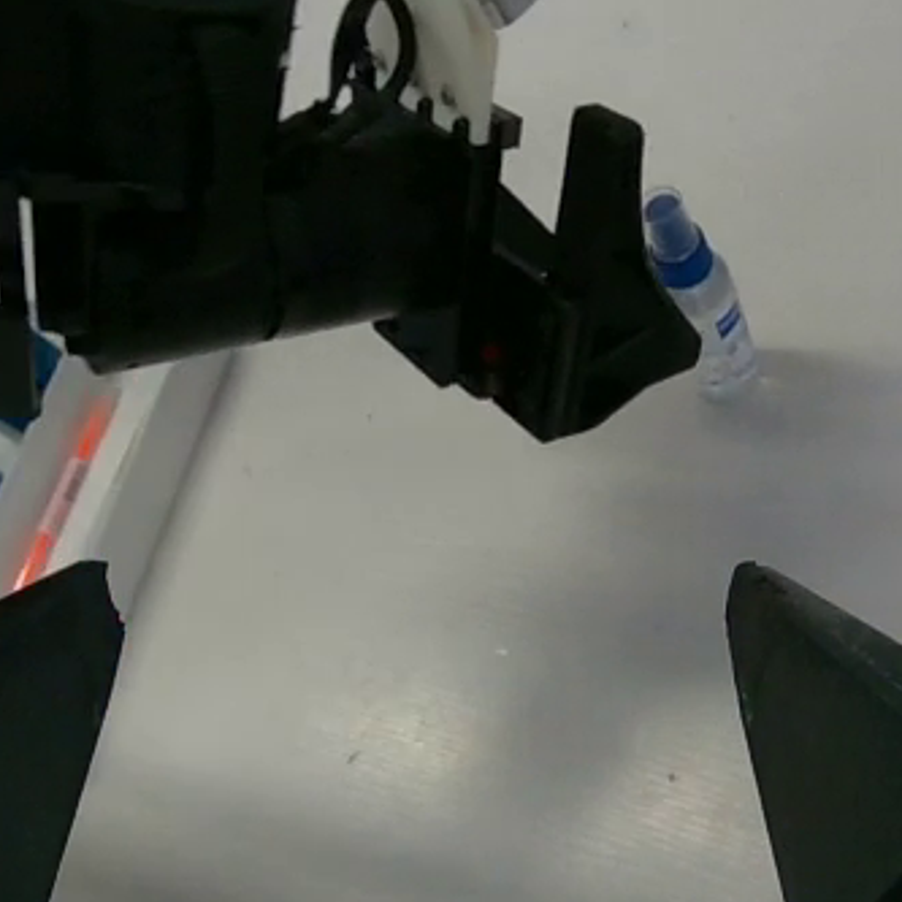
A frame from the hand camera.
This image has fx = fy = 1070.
Question: What distance is the bottle seen at (697, 283) from the camera at? Answer in inches. Round it.
Answer: 16 inches from the camera.

Question: Side of the bottle seen at (697, 283) with respect to the end effector: left or right?
Answer: Right for the bottle seen at (697, 283).

